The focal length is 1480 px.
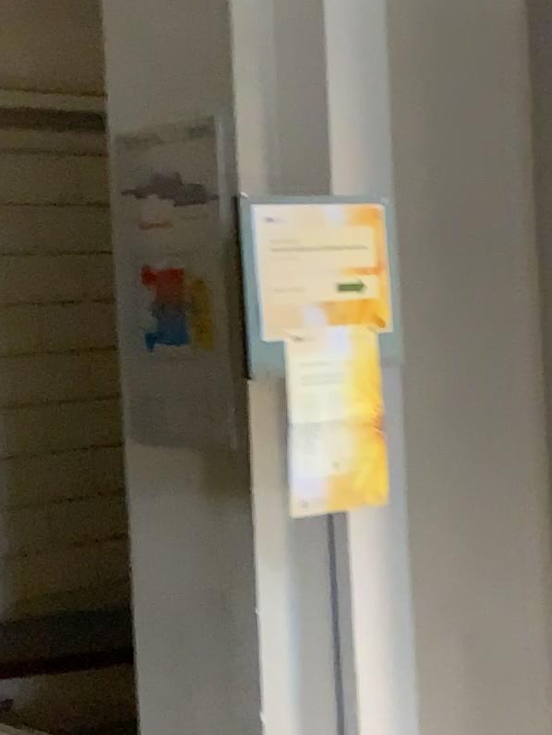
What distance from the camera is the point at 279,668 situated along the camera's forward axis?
13.0 feet

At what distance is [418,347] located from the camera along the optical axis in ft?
13.3

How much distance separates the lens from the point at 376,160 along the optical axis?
13.3 ft

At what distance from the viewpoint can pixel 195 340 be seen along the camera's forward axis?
163 inches

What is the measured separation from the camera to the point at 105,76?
13.9 feet

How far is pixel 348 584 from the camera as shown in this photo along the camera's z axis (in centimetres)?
396

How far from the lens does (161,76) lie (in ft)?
13.6

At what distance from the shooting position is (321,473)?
343 cm
